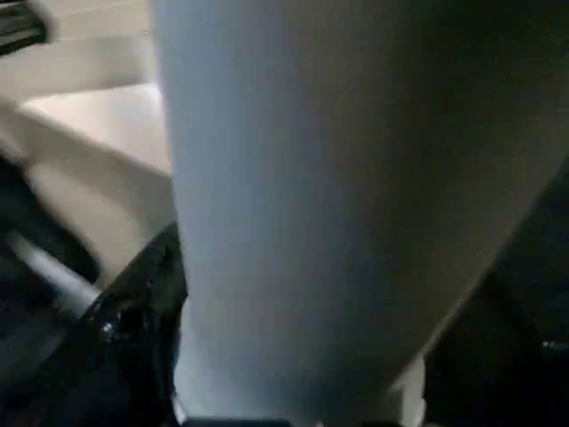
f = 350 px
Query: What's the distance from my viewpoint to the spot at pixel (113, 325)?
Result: 6.3cm.
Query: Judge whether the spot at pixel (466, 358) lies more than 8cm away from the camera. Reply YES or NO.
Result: NO.
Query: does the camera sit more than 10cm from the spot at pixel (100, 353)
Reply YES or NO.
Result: NO.
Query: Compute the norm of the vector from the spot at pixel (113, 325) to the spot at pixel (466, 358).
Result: 6.6cm.
